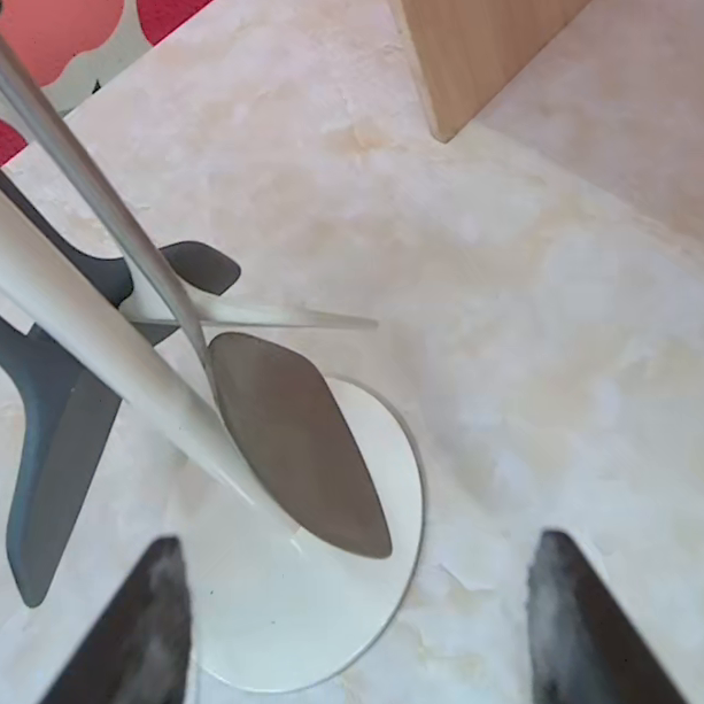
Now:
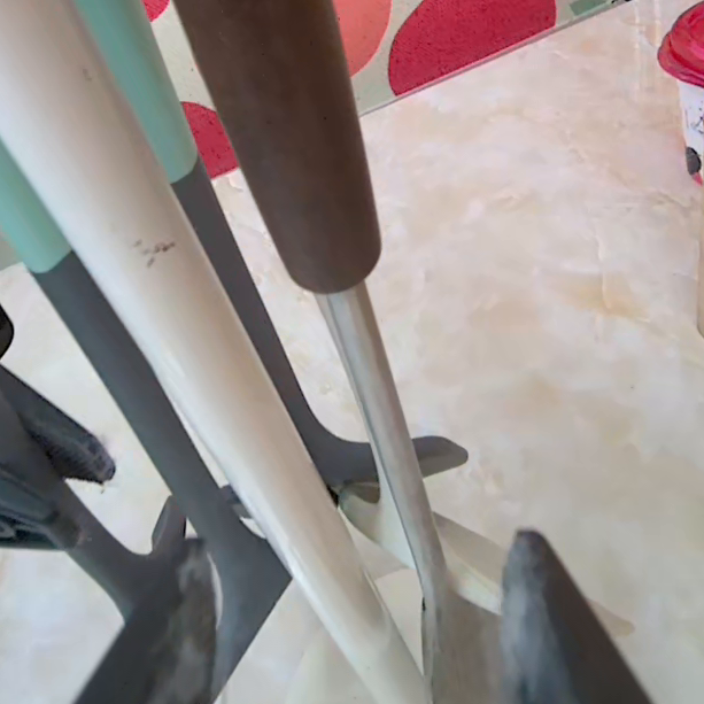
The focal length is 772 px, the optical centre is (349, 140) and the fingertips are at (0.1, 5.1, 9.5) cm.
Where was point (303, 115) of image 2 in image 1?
out of view
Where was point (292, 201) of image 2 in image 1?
out of view
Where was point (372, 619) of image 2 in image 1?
[166, 381]
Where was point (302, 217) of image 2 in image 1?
out of view
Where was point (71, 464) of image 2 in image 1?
out of view
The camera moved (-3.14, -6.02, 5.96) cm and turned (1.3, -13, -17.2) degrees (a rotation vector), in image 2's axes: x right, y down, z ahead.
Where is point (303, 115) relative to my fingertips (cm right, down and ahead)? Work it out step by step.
Match in image 1: out of view, so can't triangulate
Depth by eye ≈ 11.1 cm
Right of the camera = (x - centre x) * depth / focal length = (303 - 349) * 11.1 / 772 = -0.7 cm
Down from the camera = (y - centre y) * depth / focal length = (115 - 140) * 11.1 / 772 = -0.4 cm
Offset = (right, down, depth) - fingertips = (-0.7, -0.4, 11.1) - (0.1, 5.1, 9.5) = (-0.8, -5.5, 1.6) cm
Between the fingers? no
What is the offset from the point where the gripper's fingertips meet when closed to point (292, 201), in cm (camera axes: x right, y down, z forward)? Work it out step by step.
Match in image 1: out of view, so can't triangulate
Depth by eye ≈ 12.0 cm
Right of the camera = (x - centre x) * depth / focal length = (292 - 349) * 12.0 / 772 = -0.9 cm
Down from the camera = (y - centre y) * depth / focal length = (201 - 140) * 12.0 / 772 = 0.9 cm
Offset = (right, down, depth) - fingertips = (-0.9, 0.9, 12.0) - (0.1, 5.1, 9.5) = (-1.0, -4.2, 2.5) cm
Between the fingers? no
